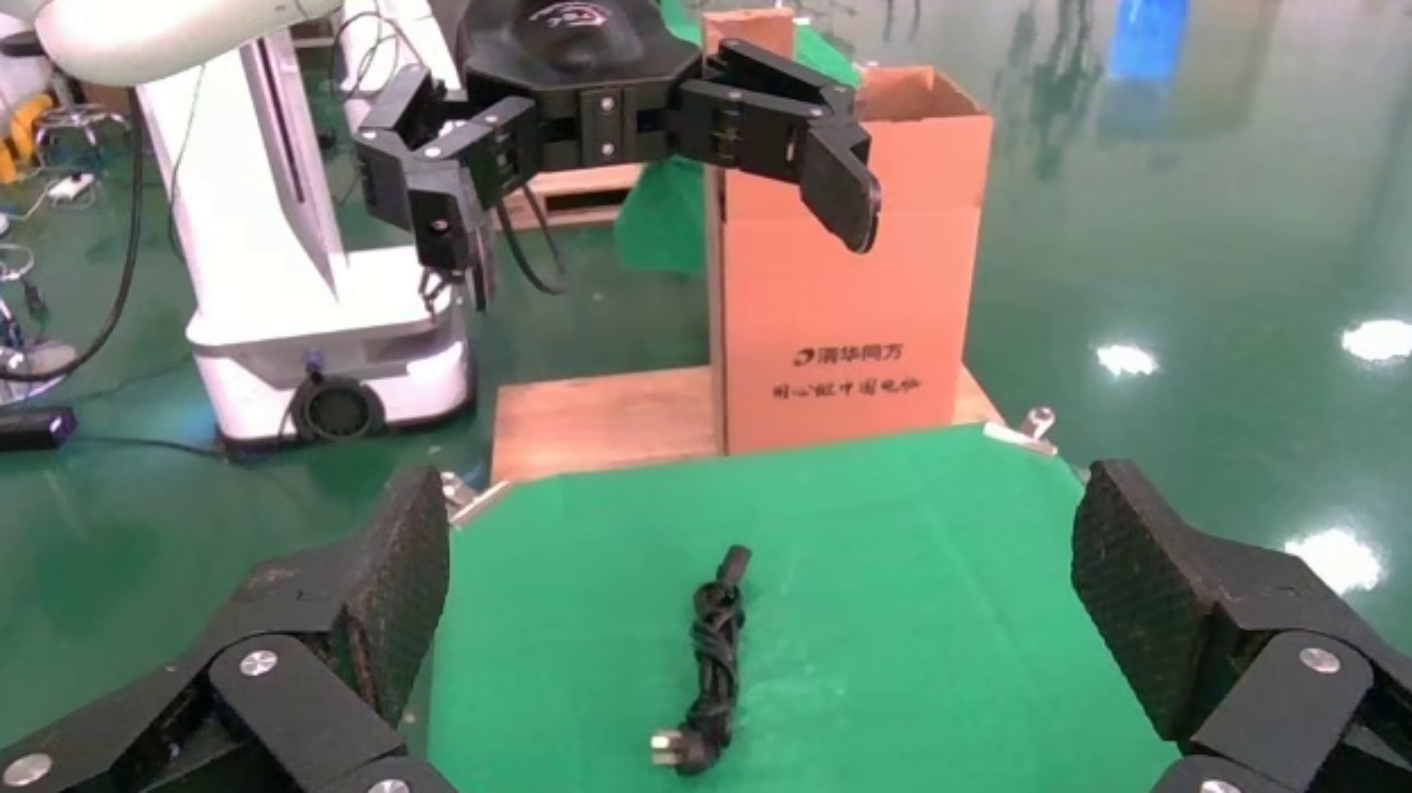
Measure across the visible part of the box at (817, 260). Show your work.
Actual span ≈ 38.8 cm
Edges: (712, 260), (974, 260)
Apparent span = 974 - 712 = 262 px
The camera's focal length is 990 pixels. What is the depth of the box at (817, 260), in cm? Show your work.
Depth = focal length × actual span / apparent span = 990 × 38.8 / 262 = 146.6 cm
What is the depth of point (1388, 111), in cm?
293.2
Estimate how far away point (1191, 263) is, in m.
2.20
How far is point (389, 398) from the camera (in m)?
2.12
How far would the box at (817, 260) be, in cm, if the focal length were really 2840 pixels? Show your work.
Depth = focal length × actual span / apparent span = 2840 × 38.8 / 262 = 420.6 cm
